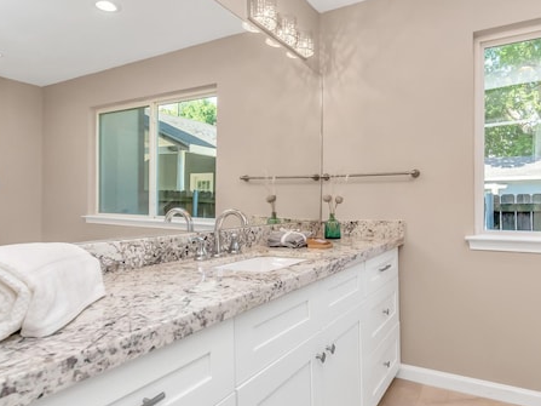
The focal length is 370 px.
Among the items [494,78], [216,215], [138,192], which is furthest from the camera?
[494,78]

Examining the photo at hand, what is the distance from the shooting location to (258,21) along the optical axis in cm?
199

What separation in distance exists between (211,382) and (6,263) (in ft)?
1.46

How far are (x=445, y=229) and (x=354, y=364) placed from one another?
1.02 metres

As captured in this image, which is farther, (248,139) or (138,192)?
(248,139)

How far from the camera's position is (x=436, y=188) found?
81.9 inches

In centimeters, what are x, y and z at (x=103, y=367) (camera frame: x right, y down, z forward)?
(-25, 25, 57)

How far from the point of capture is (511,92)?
198cm

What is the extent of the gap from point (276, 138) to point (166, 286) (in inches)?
55.4

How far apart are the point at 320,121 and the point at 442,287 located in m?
1.32

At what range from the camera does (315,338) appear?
1192mm

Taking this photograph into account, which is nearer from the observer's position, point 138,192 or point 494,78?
point 138,192

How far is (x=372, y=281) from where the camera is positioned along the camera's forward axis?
1731 millimetres

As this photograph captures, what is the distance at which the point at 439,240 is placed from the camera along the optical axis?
6.79 ft

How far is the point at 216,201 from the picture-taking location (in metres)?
1.73

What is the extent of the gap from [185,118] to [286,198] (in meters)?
0.86

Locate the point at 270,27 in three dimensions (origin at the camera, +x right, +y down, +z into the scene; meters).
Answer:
(0.01, -0.98, 2.08)

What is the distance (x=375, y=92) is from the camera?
2.29m

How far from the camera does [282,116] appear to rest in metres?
2.26

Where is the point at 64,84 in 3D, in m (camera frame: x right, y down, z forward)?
(-0.62, -0.36, 1.18)

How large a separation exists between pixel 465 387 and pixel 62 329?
2.13 m

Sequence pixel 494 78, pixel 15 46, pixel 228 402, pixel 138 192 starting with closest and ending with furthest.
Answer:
pixel 228 402 → pixel 15 46 → pixel 138 192 → pixel 494 78
